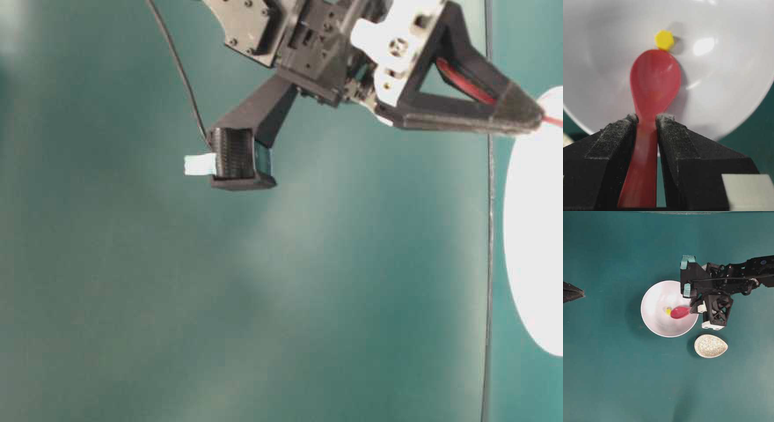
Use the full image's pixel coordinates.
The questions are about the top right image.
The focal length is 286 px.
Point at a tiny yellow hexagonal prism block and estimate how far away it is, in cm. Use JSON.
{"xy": [664, 40], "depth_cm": 21.0}
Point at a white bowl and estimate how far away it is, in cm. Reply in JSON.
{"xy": [590, 65], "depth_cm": 21.2}
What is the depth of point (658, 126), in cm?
13.3
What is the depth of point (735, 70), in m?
0.193
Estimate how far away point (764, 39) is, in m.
0.173
